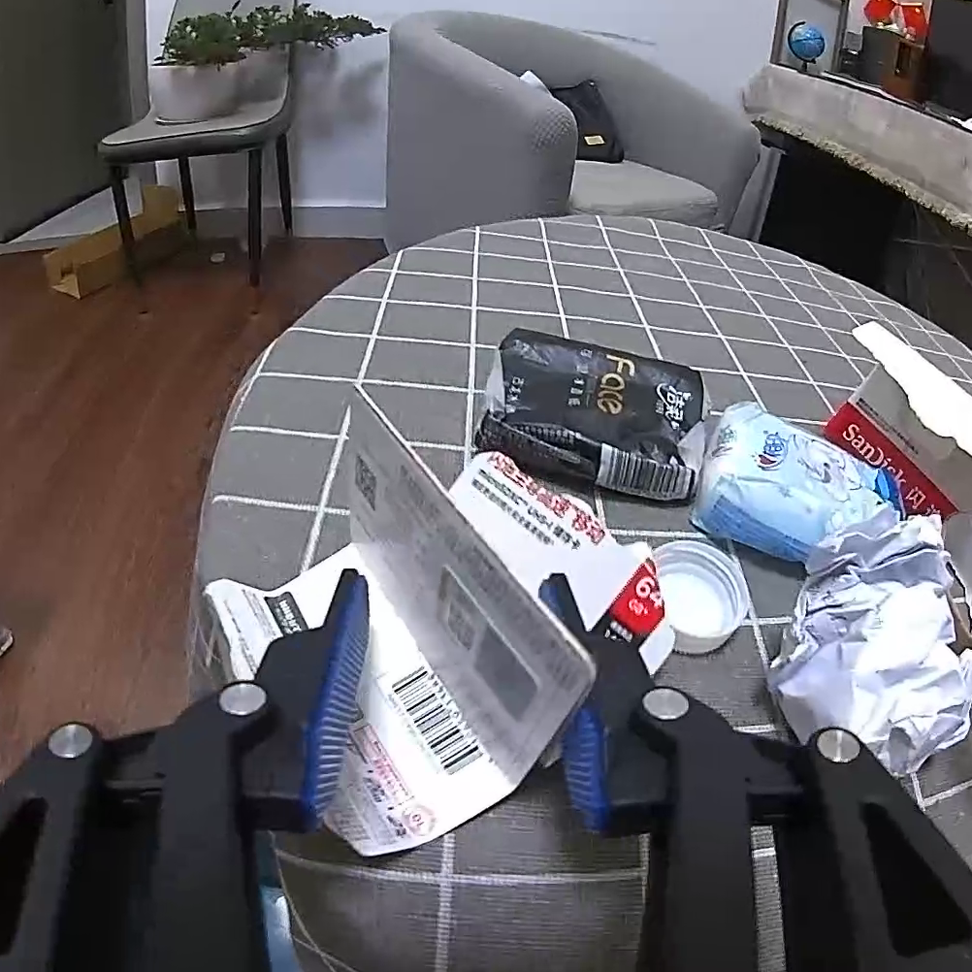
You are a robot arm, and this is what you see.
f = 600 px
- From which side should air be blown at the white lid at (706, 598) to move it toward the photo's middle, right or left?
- Right.
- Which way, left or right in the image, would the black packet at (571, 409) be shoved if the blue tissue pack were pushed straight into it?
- Left.
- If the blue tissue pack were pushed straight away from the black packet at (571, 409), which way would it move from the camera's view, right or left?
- Right.
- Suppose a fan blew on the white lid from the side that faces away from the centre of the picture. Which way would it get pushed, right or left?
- Left.
